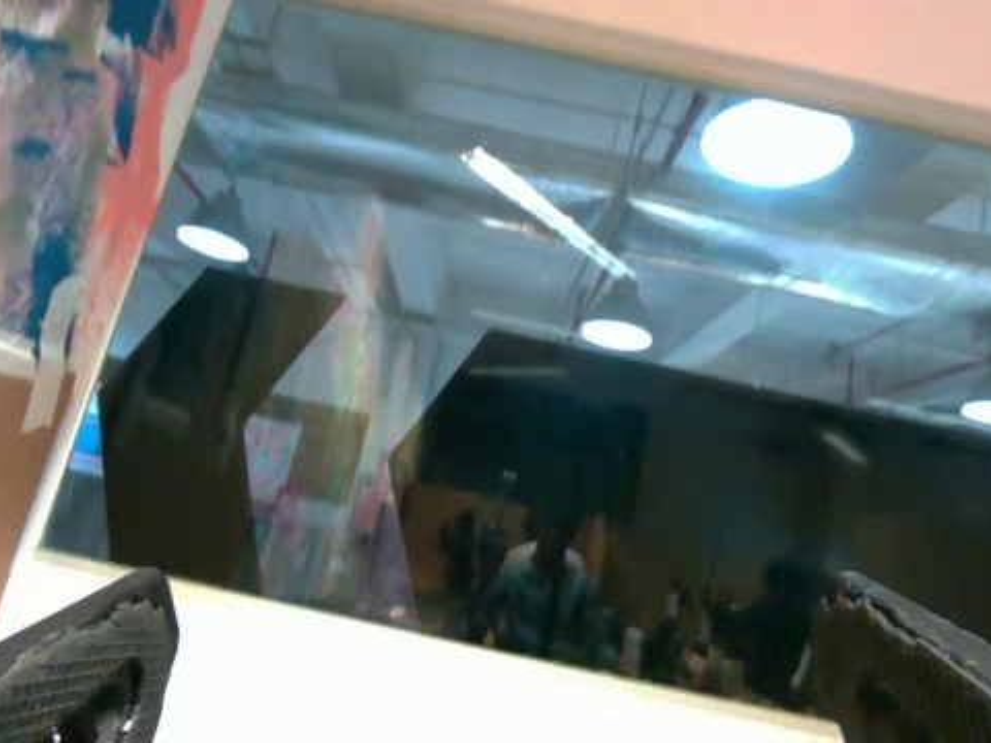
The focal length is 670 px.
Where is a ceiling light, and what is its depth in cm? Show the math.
Position in the image: (779, 145)
Edge pixels: (705, 131), (845, 159)
Span in pixels = sqrt((845 - 705)**2 + (159 - 131)**2) = 143 px
Real span ~ 21.8 cm
Depth = focal length * real span / span in pixels = 670 * 21.8 / 143 = 102.1 cm
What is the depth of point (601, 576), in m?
0.902
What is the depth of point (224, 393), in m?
0.926
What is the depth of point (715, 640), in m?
0.892
